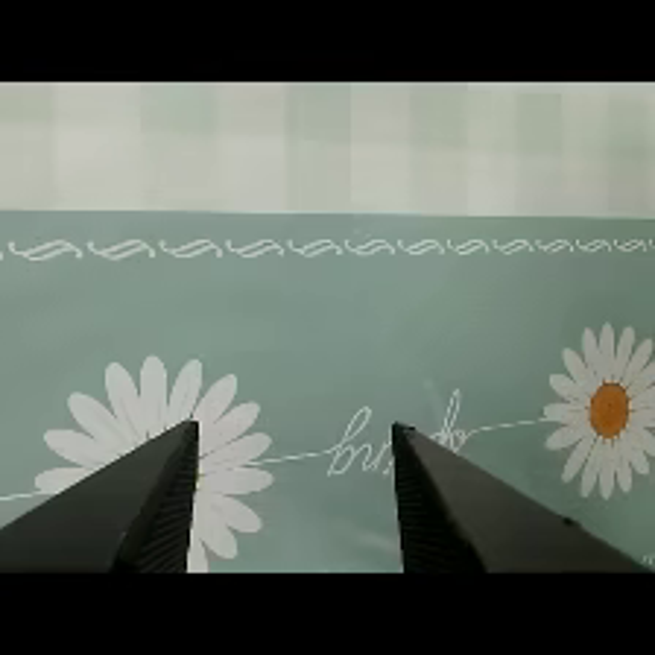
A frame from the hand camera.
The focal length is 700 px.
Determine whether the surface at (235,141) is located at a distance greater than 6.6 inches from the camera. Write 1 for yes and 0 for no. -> 1
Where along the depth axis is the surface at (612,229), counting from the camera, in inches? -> 18.7 inches.
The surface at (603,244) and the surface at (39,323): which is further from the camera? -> The surface at (603,244).
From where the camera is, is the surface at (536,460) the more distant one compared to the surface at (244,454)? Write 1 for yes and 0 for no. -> 1
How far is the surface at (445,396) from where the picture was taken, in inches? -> 16.7 inches.
